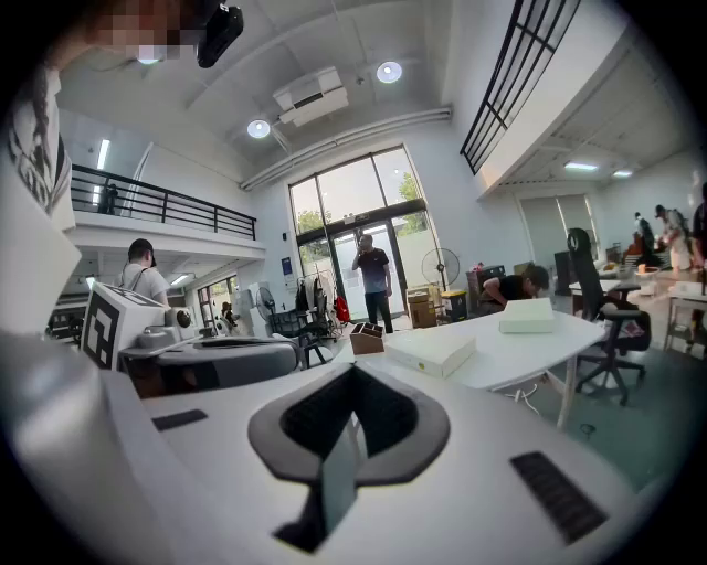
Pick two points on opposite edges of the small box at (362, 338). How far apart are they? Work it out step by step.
Actual size ≈ 15.2 cm
Edge pixels: (350, 339), (381, 338)
Size in the image = √((381 − 350)² + (339 − 338)²) = 31 px
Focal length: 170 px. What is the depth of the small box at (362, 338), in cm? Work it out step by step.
Depth = focal length × actual size ÷ size in the image = 170 × 15.2 ÷ 31 = 83.4 cm
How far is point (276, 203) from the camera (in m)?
4.318
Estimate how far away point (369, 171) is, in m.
3.952
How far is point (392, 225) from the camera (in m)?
3.872
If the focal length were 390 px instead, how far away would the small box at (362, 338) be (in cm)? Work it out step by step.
Depth = focal length × actual size ÷ size in the image = 390 × 15.2 ÷ 31 = 191.2 cm
